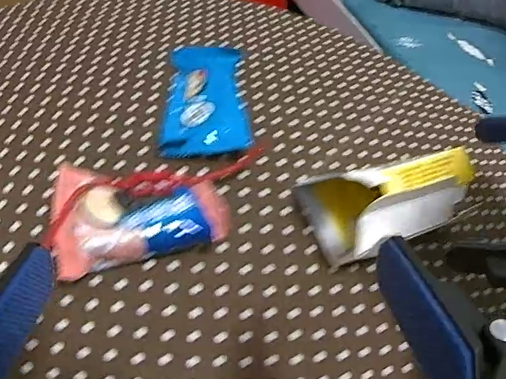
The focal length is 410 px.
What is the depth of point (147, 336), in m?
0.165
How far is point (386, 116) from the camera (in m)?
0.297
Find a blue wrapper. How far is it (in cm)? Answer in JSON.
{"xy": [207, 122], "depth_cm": 25.0}
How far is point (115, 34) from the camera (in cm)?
32.0
